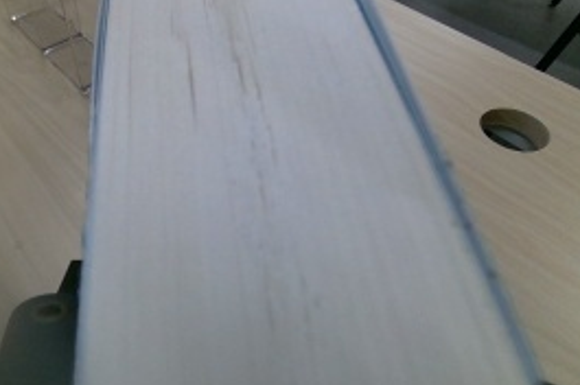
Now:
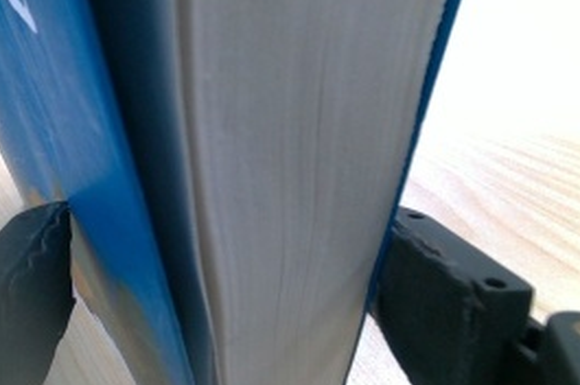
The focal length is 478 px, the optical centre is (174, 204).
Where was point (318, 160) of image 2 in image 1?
out of view
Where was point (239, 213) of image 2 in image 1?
out of view
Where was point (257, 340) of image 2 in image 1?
out of view
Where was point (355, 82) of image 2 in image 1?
out of view
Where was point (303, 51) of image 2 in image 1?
out of view
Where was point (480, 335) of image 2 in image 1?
out of view
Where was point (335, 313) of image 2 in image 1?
out of view
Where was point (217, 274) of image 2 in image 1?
out of view
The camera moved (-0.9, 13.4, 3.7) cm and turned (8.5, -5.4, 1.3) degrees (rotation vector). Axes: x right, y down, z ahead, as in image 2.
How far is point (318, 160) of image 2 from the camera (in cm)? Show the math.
Same point in image 1: out of view, so can't triangulate
Estimated depth ≈ 5.9 cm
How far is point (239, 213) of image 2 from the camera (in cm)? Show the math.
Same point in image 1: out of view, so can't triangulate
Estimated depth ≈ 5.8 cm
